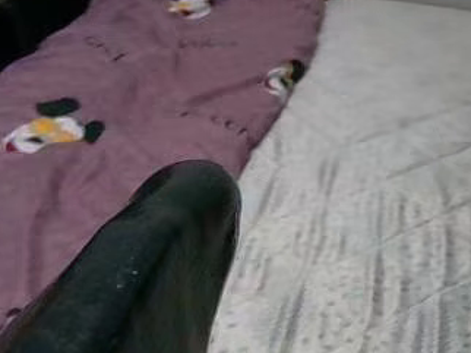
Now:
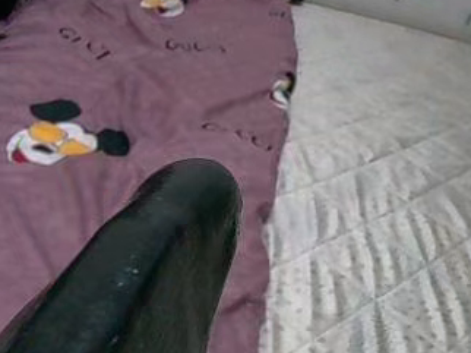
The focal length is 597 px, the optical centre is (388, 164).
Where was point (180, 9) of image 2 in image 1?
[207, 11]
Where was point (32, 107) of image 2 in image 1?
[38, 105]
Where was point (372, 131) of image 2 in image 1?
[372, 112]
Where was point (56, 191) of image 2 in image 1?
[27, 174]
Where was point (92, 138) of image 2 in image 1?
[81, 129]
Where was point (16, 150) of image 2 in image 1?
[10, 141]
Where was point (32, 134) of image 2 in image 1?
[31, 127]
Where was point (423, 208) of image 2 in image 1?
[399, 186]
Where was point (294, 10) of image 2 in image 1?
[330, 3]
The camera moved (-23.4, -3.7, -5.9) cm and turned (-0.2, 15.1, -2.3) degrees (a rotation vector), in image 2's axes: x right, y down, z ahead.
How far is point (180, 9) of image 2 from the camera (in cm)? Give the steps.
Match in image 1: (207, 11)
Lens distortion: small
Without the rotation = (207, 11) rotated by (0.2, -15.1, 2.3) degrees = (23, -22)
Disparity in x = 23 − 180 = -157 px
Pixels from centre = 23 − 388 = -365 px
Depth = (focal length × move right − pixels from centre × move ahead) ÷ disparity = (597 × (-23.4) − (-365) × (-5.9)) ÷ (-157) = (-13969.8 − 2153.5) ÷ (-157) = -16123.3 ÷ (-157) = 102.7 cm
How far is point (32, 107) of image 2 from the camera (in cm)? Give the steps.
Match in image 1: (38, 105)
Lens distortion: small
Without the rotation = (38, 105) rotated by (0.2, -15.1, 2.3) degrees = (-216, 68)
Disparity in x = -216 − 32 = -248 px
Pixels from centre = -216 − 388 = -604 px
Depth = (focal length × move right − pixels from centre × move ahead) ÷ disparity = (597 × (-23.4) − (-604) × (-5.9)) ÷ (-248) = (-13969.8 − 3563.6) ÷ (-248) = -17533.4 ÷ (-248) = 70.7 cm
